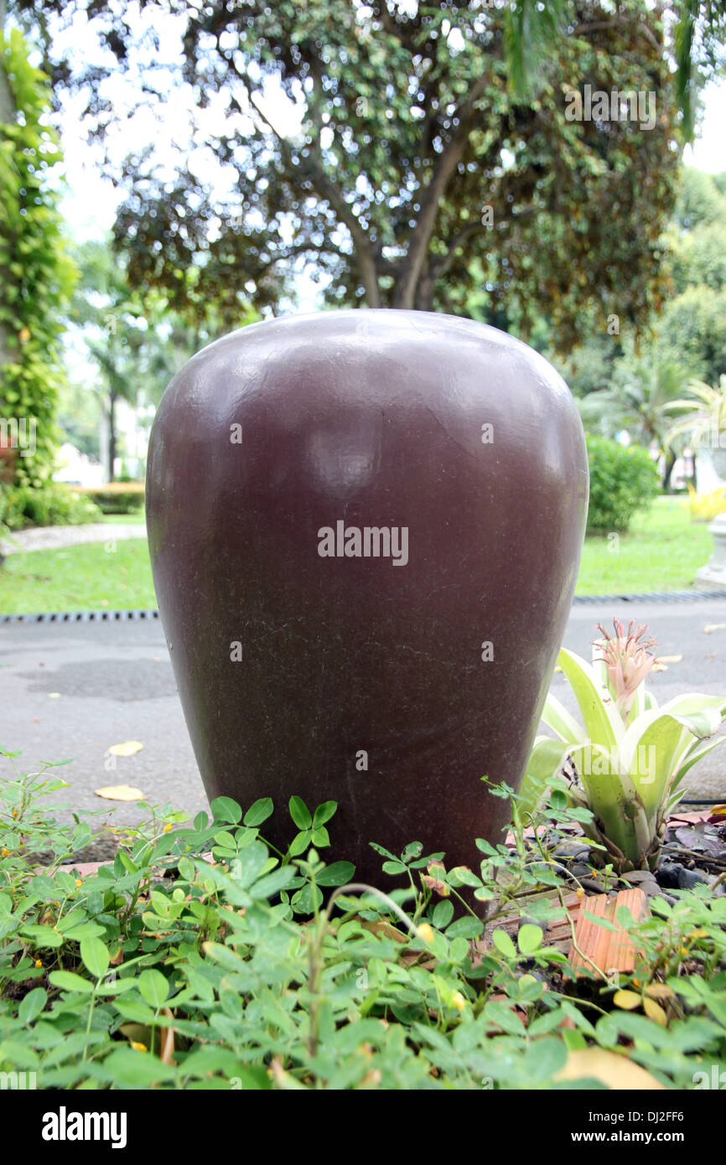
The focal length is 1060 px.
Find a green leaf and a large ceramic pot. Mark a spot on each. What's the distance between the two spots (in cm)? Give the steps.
Green leaf: pixel (592, 701), depth ≈ 132.5 cm
Large ceramic pot: pixel (366, 566), depth ≈ 117.3 cm
Gap in the image plane ≈ 32.8 cm
Depth gap = 132.5 − 117.3 = 15.2 cm
Distance = √(gap in the image plane² + depth gap²) = √(32.8² + 15.2²) = 36.2 cm
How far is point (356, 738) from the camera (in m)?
1.199
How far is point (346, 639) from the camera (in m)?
1.183
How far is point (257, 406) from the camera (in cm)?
118.6
